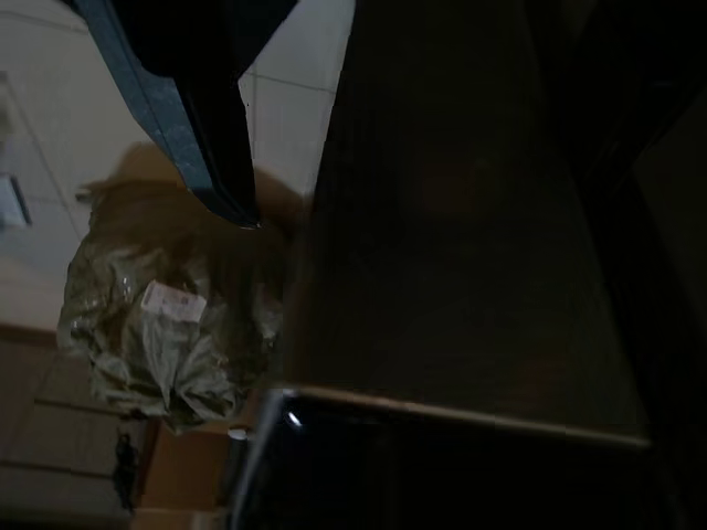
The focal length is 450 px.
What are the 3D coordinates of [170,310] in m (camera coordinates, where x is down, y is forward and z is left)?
(0.083, 0.723, 0.295)

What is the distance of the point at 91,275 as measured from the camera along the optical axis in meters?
0.781

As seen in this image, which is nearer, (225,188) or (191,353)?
(225,188)

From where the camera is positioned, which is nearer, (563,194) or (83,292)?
(563,194)

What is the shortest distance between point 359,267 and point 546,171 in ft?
0.142

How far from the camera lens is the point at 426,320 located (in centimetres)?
6.8

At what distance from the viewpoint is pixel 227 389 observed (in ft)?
2.520

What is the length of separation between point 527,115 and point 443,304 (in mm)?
50

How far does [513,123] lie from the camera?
0.303 feet

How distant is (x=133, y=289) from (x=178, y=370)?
0.154 meters

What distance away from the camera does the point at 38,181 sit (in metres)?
0.875

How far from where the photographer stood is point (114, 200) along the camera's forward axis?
84.8 centimetres

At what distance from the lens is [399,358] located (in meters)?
0.066

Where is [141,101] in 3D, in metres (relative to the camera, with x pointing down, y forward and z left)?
(-0.025, 0.070, 0.033)

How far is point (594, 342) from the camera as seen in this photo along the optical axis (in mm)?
70

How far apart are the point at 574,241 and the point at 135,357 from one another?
0.824 metres

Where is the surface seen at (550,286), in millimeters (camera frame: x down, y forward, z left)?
(4, 73, -32)

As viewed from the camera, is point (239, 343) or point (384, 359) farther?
point (239, 343)

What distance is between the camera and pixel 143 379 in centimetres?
79.1

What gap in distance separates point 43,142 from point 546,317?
984 mm

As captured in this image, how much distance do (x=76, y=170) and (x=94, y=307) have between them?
0.893 ft
